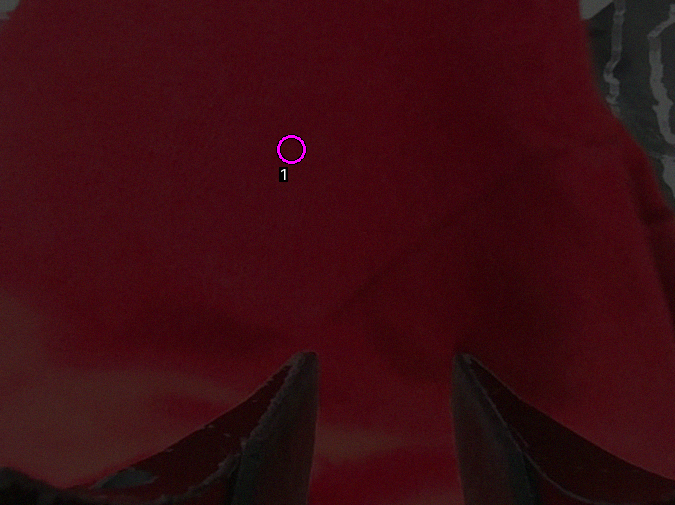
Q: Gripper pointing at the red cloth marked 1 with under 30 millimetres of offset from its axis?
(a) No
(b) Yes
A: a
